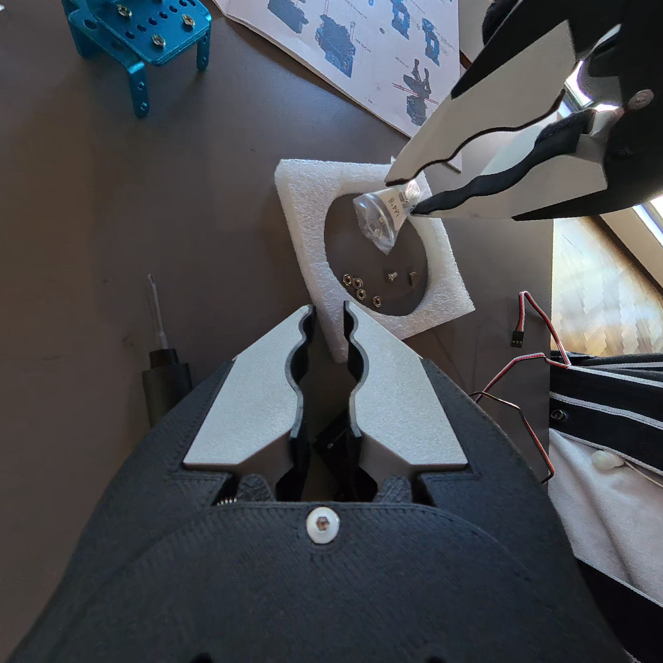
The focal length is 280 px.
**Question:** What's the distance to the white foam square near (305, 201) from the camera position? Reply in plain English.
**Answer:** The white foam square near (305, 201) lies at roughly 157 mm from the camera.

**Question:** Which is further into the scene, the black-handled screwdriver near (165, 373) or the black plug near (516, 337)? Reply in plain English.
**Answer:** Between the black-handled screwdriver near (165, 373) and the black plug near (516, 337), the more distant from the lens is the black plug.

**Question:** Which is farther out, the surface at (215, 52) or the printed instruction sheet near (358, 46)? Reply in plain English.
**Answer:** In this photo, of the surface at (215, 52) and the printed instruction sheet near (358, 46), the more distant one is the printed instruction sheet near (358, 46).

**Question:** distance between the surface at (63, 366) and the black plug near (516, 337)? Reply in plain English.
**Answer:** From the surface at (63, 366) to the black plug near (516, 337) it is 292 mm.

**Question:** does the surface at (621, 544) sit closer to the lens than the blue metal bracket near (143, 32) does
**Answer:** No

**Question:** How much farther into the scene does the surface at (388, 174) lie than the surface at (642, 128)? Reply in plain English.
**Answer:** Along the depth axis, the surface at (388, 174) lies beyond the surface at (642, 128) by 73 mm.

